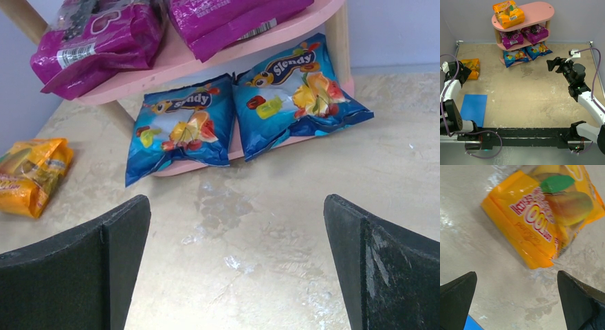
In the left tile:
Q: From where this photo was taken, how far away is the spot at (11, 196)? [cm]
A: 57.0 centimeters
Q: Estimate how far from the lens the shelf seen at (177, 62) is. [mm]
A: 341 millimeters
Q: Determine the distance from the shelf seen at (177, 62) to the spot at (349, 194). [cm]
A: 26.9 centimeters
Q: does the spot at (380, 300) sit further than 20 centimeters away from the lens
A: nope
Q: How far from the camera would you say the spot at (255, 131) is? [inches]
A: 16.2 inches
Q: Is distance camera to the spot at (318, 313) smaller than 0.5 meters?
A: yep
